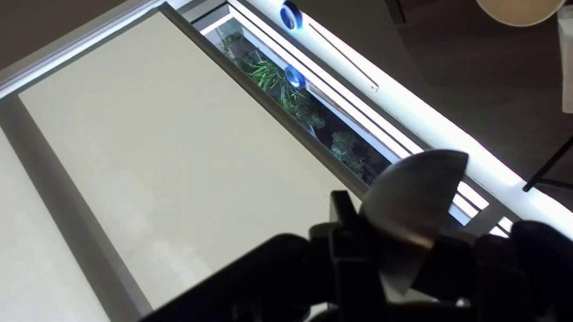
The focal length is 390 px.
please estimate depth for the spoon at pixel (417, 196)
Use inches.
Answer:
Estimated at 5.3 inches.
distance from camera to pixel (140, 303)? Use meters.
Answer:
Around 0.912 meters.
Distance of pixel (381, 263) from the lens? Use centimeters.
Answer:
Maybe 12.6 centimeters.
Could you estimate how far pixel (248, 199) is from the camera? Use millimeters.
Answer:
Close to 1005 millimeters.
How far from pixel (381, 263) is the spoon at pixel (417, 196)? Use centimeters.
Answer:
About 2.7 centimeters.
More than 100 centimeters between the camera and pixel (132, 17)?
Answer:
Yes.
